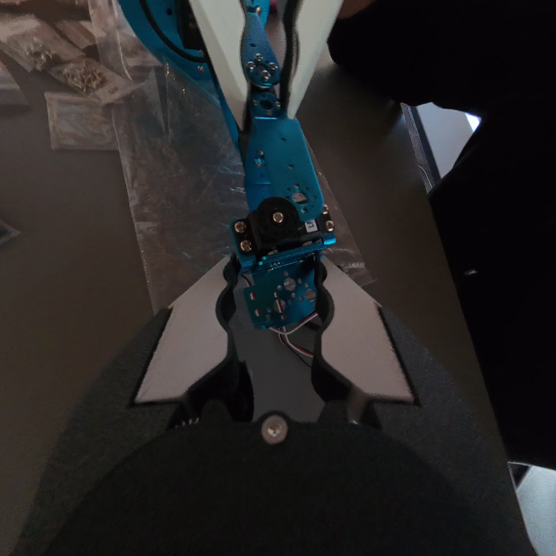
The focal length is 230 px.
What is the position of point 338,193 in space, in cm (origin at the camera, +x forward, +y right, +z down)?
(24.6, 6.3, -8.9)

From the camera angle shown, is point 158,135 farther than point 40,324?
Yes

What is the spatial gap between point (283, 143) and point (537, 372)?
1.002 feet

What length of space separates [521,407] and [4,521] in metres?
0.39

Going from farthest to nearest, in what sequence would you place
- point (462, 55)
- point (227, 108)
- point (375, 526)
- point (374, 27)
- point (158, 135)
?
point (374, 27) → point (462, 55) → point (158, 135) → point (227, 108) → point (375, 526)

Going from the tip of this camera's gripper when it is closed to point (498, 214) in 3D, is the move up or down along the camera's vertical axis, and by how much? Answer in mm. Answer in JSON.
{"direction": "up", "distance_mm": 57}

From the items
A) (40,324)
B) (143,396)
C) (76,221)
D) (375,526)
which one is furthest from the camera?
(76,221)

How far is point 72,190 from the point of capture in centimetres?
16.0

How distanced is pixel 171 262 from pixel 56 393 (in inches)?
3.63

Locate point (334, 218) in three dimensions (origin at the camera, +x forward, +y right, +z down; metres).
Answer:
(0.228, 0.055, -0.058)

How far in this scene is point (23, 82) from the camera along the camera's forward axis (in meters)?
0.18

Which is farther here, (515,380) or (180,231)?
(515,380)

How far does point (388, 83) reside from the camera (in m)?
0.34

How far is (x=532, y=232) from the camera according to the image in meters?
0.23

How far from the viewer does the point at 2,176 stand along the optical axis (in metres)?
0.15

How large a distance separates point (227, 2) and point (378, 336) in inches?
6.00

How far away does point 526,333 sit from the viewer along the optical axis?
0.23 m

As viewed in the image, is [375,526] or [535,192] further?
[535,192]

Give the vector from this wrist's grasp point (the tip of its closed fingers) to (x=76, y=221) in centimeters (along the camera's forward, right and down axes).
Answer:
(0.1, -13.3, -2.3)

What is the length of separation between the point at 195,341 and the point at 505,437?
37.5 cm

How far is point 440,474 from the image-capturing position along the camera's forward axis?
4.5 centimetres

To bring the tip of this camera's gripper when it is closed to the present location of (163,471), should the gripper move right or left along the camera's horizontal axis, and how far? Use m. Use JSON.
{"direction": "left", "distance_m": 0.022}

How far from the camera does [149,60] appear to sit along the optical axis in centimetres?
22.4

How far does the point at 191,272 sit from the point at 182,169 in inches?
3.67

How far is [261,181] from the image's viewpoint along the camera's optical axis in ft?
0.52

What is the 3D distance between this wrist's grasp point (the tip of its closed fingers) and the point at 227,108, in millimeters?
121

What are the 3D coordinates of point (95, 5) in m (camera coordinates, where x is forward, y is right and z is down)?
(0.224, -0.175, -0.262)
